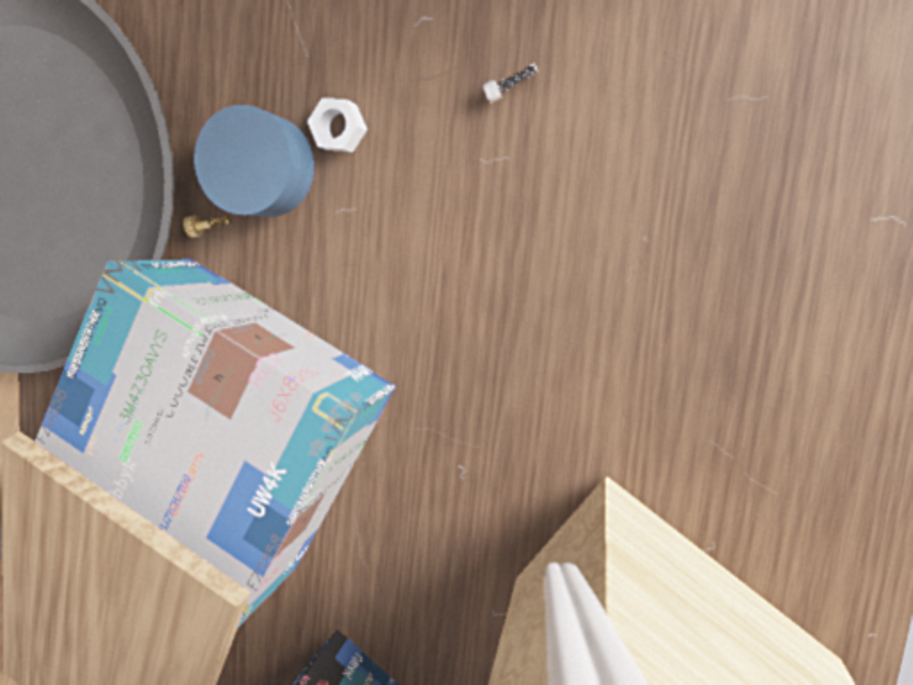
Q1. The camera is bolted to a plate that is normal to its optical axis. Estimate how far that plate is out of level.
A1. 15 degrees.

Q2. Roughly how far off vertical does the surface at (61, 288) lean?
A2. 90 degrees.

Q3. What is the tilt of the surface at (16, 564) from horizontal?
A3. 19 degrees.

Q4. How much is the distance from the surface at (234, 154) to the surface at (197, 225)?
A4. 0.044m.

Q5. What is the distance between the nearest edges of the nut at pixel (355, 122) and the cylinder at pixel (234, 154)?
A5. 0.007m.

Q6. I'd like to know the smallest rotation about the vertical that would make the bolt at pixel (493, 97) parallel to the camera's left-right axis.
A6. 25 degrees.

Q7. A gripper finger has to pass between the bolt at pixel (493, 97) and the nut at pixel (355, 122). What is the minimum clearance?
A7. 0.053m.

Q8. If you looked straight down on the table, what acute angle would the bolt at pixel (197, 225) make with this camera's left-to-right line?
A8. 9 degrees.

